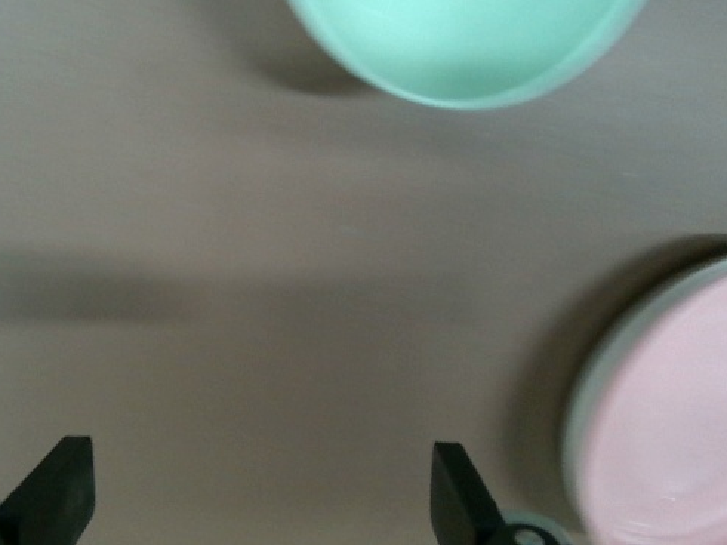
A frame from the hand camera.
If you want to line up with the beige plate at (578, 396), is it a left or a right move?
Right for the beige plate at (578, 396).
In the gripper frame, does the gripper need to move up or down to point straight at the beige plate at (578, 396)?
It's down in the gripper's frame.
